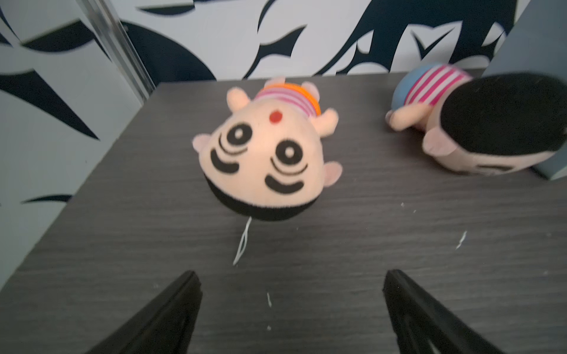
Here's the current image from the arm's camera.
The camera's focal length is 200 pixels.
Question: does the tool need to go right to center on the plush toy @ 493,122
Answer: Yes

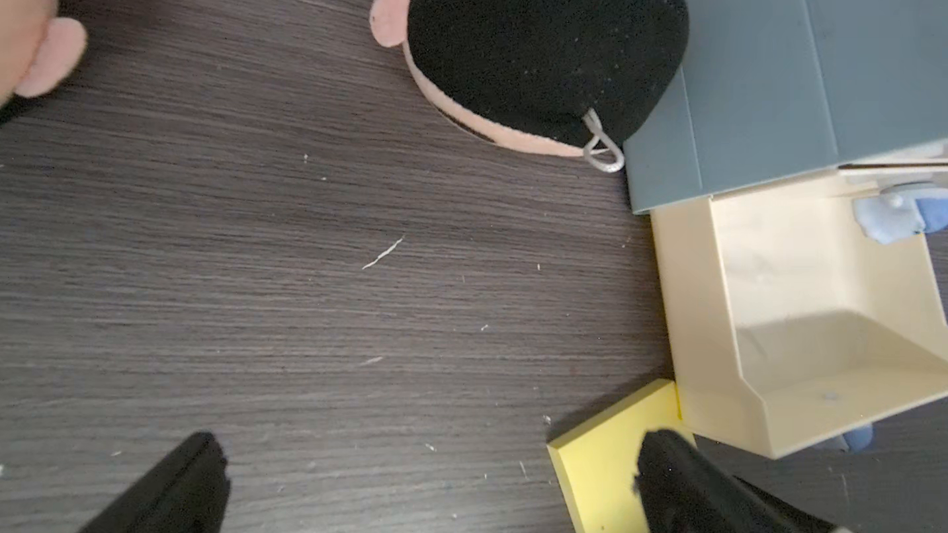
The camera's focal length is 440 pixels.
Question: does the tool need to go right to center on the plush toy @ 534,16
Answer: Yes

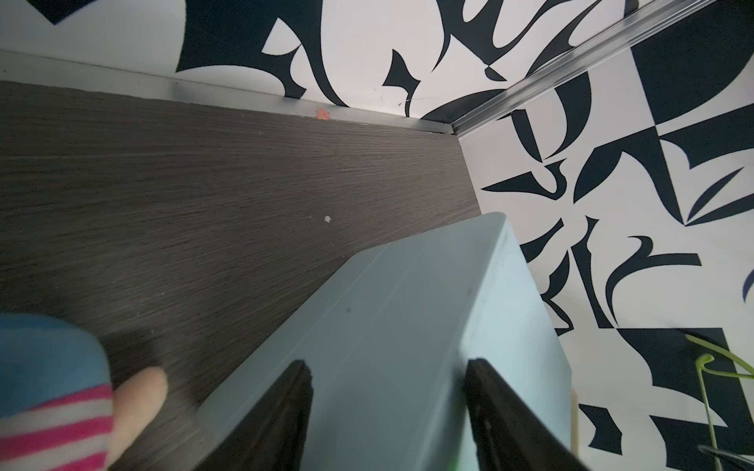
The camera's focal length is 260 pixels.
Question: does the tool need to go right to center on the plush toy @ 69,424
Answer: No

